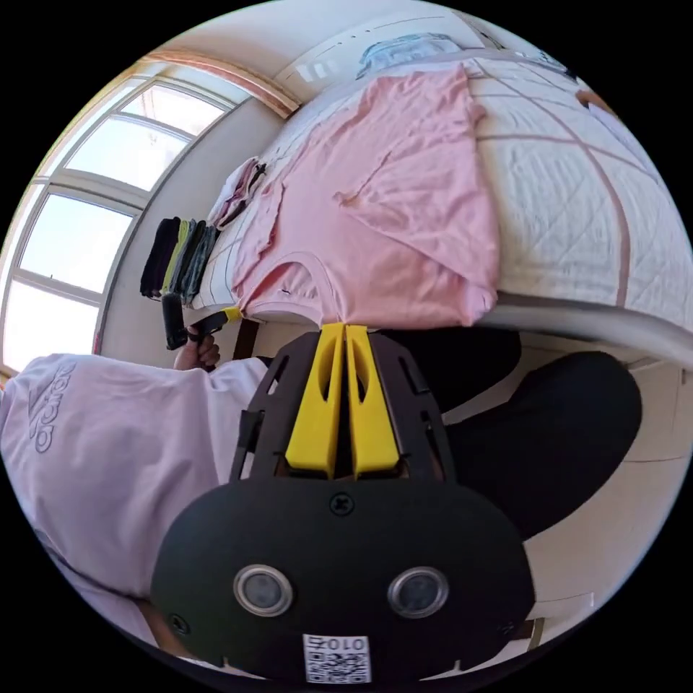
- Point x=300, y=229 vs point x=459, y=299, which is nearer the lens?
= point x=459, y=299
- point x=457, y=233 vs point x=235, y=504, which is further away
= point x=457, y=233
- distance from camera to point x=400, y=300, in metres? Just the number.
= 0.163
- between point x=384, y=422 and point x=194, y=227 which is further from camera
= point x=194, y=227
- Determine the distance from point x=384, y=422 to point x=400, y=300. Use metres. Just the number.
= 0.120
